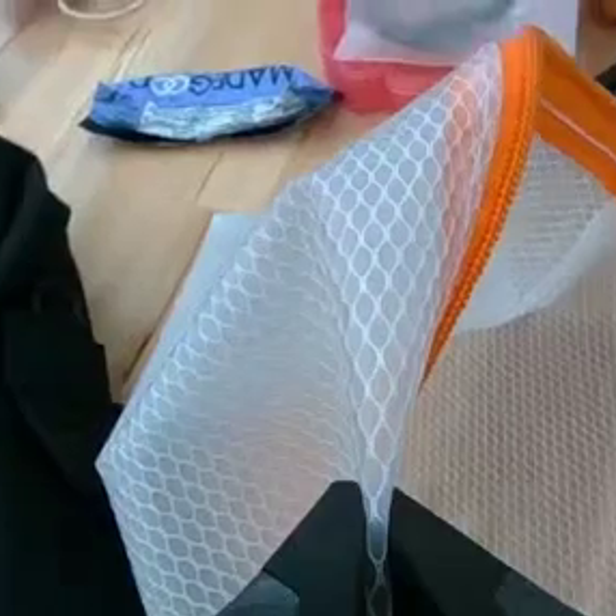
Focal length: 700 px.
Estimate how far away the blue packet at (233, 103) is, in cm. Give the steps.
True size ≈ 13.0 cm
Edges: (88, 115), (337, 95)
Apparent size = √((337 - 88)² + (115 - 95)²) = 250 px
Depth = focal length · true size / apparent size = 700 · 13.0 / 250 = 36.4 cm
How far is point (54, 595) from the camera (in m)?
0.200
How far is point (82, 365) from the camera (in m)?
0.251
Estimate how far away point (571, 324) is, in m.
0.268
